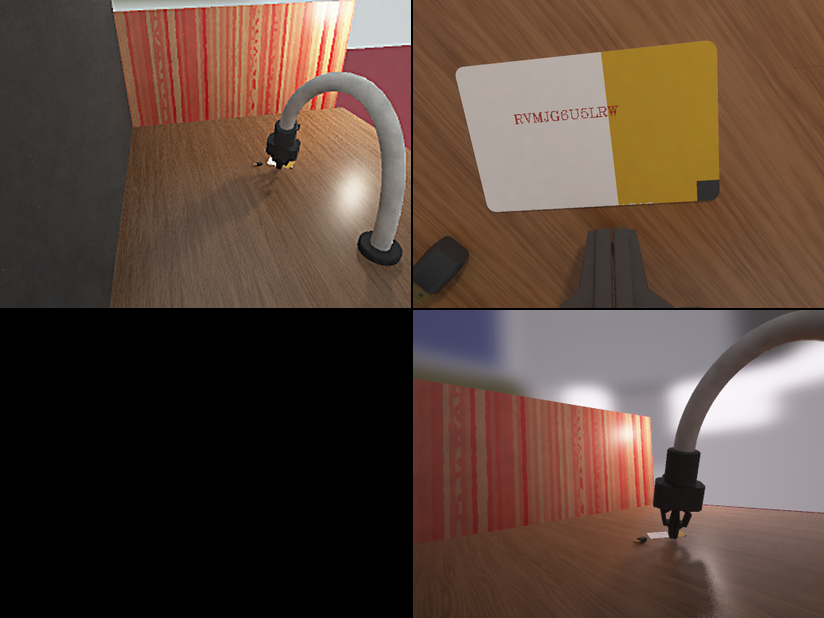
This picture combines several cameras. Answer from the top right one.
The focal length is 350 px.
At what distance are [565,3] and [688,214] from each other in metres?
0.08

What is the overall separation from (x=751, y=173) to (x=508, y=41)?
3.63 inches

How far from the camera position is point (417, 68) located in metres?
0.12

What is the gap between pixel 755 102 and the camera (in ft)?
0.37

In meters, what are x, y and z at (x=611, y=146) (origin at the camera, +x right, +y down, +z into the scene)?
(-0.002, -0.003, 0.120)

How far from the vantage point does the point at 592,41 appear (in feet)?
0.36

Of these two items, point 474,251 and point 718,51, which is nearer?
point 718,51

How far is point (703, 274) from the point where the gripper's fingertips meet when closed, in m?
0.04

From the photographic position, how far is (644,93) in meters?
0.11

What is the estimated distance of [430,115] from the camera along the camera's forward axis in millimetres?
124

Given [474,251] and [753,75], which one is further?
[474,251]

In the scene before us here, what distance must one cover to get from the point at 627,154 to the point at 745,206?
4.6 cm

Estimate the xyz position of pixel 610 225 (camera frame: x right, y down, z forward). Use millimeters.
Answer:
(-3, 27, 131)

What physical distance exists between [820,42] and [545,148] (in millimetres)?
94

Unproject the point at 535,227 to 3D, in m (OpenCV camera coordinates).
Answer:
(-0.032, 0.028, 0.134)

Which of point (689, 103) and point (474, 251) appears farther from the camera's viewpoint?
point (474, 251)

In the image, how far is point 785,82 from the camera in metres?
0.11

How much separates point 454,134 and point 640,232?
2.99 inches

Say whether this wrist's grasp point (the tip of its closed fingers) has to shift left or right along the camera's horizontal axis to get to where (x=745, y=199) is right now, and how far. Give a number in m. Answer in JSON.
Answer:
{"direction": "right", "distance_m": 0.047}

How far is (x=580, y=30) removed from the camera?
11.0 centimetres

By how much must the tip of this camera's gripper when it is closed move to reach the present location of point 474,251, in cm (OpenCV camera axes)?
(-5.6, 0.5, 1.4)

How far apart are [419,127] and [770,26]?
122 millimetres

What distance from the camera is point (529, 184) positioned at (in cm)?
12.8

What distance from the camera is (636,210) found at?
0.13m
